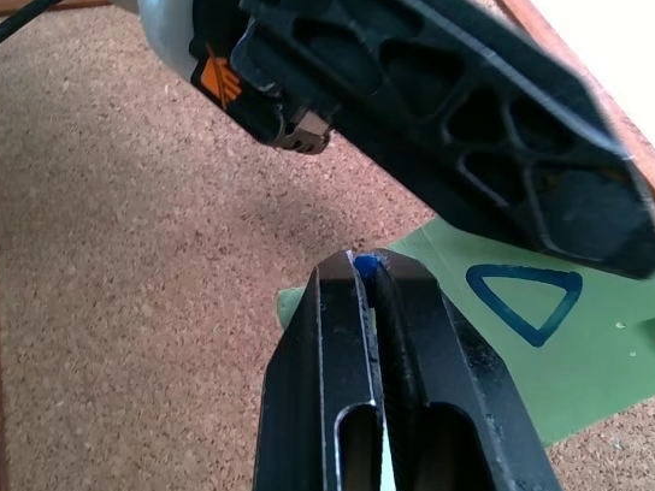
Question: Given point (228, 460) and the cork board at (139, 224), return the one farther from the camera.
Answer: The cork board at (139, 224)

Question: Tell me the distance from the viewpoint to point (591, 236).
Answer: Approximately 7.5 centimeters

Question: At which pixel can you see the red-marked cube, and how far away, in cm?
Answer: Not found

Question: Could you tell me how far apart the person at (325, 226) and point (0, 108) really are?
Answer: No person visible

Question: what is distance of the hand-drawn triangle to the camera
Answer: Approximately 10.2 centimeters

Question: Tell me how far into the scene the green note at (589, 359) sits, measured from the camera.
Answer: Approximately 9.8 centimeters

